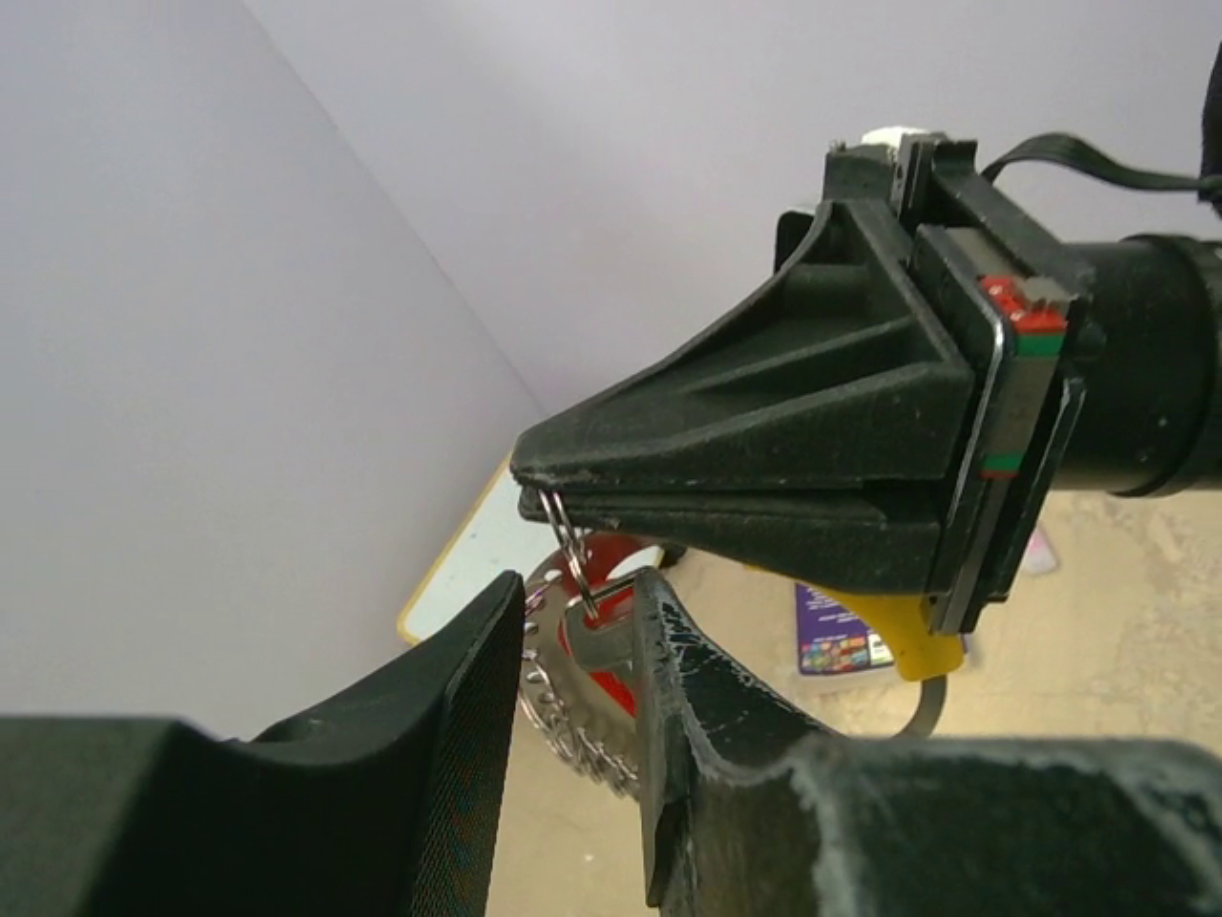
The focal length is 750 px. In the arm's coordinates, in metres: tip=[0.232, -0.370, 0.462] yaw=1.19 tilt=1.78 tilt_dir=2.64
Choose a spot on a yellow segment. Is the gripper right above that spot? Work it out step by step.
Yellow segment: at (923, 654)
Spot straight below the gripper: (579, 589)
Error right in the picture ≈ 0.055 m
Error up in the picture ≈ 0.009 m, ignoring height (the point only appears below the landing spot because of the viewpoint)
Picture right, in the arm's axes = (cos(yaw), sin(yaw)) = (cos(1.19), sin(1.19)) = (0.372, 0.928)
Picture up, in the arm's axes = (-sin(yaw), cos(yaw)) = (-0.928, 0.372)
Move = error right * picture right + error up * picture up = 0.055 * (0.372, 0.928) + 0.009 * (-0.928, 0.372) = (0.012, 0.054) m
New position = tip + move = (0.232, -0.370) + (0.012, 0.054) = (0.244, -0.316) m
Distance to move = sqrt(0.012^2 + 0.054^2) = 0.055 m
Lined up (within 0.02 m)? 0.055 >= 0.02, so no
